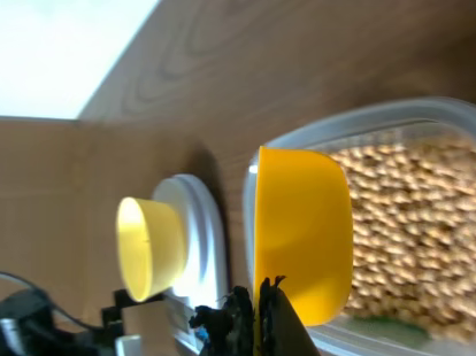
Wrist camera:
Robot self-check: advance 1.7 inches in gripper direction; still short of the yellow scoop at column 302, row 249? Answer: No
What direction, left or right, puts the gripper in line with the white scale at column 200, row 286? Answer: Left
Distance of the white scale from the lens? A rough figure will do. Answer: About 17 inches
